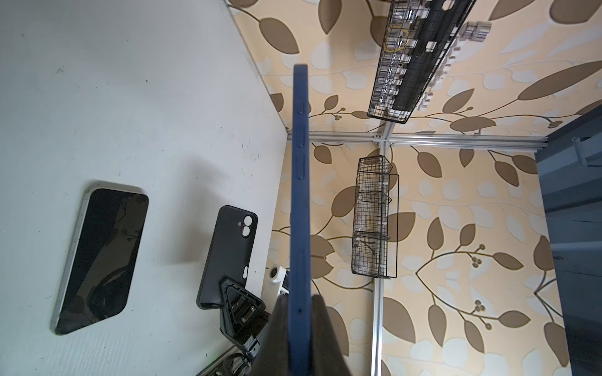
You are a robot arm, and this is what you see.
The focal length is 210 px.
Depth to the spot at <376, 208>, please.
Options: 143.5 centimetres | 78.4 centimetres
78.4 centimetres
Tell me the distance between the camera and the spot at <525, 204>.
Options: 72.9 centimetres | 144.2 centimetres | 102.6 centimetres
72.9 centimetres
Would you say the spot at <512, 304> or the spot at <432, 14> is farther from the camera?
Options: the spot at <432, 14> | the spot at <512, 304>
the spot at <512, 304>
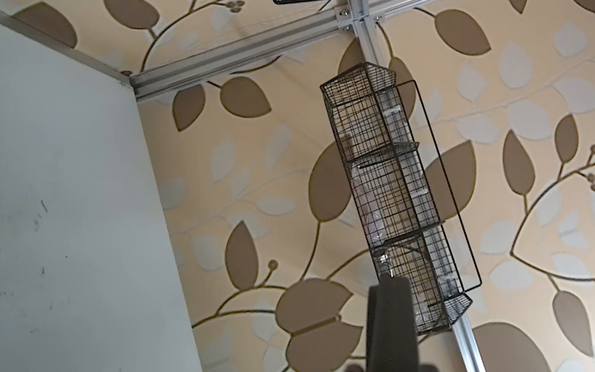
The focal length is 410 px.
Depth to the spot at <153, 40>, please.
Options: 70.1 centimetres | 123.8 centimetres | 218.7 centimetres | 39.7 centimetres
70.1 centimetres
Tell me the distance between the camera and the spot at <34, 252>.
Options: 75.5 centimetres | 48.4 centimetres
48.4 centimetres
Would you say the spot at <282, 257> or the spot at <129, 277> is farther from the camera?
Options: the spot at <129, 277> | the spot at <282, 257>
the spot at <282, 257>
